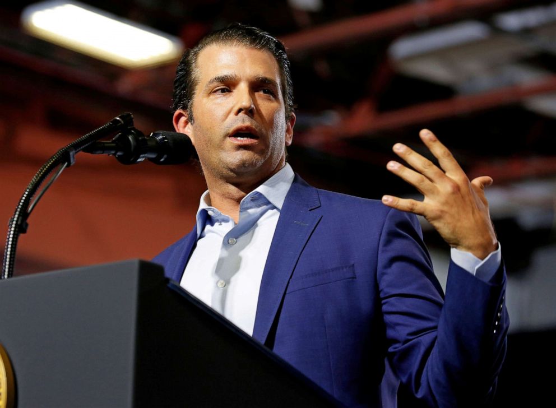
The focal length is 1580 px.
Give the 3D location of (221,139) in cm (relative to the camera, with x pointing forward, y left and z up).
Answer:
(312, 11, 13)

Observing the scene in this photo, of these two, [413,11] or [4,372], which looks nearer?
[4,372]

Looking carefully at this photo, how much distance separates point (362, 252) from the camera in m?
2.63

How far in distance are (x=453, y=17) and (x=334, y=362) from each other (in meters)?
6.42

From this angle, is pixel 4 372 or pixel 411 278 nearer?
pixel 4 372

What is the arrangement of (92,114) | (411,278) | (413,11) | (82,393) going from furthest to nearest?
(92,114), (413,11), (411,278), (82,393)

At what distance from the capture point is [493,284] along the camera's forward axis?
6.72ft

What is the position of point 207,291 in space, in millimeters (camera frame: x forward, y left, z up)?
(2937, 132, -162)

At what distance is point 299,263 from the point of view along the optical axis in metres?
2.62

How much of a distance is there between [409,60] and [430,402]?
872 cm

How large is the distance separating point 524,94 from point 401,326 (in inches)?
333

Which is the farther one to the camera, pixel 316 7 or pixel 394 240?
pixel 316 7

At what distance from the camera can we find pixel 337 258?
8.63 ft

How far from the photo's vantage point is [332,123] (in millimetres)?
12156

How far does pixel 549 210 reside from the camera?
16031 mm

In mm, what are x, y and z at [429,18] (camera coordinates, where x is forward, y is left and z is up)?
(8781, -838, 1031)

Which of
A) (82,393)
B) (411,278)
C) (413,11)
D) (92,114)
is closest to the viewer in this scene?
(82,393)

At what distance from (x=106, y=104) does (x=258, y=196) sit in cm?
750

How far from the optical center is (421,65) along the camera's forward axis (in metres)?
11.1

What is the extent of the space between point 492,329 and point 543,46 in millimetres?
8646

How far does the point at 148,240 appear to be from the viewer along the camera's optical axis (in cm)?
1080

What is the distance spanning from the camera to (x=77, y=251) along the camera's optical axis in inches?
388

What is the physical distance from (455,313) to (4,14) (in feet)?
24.1
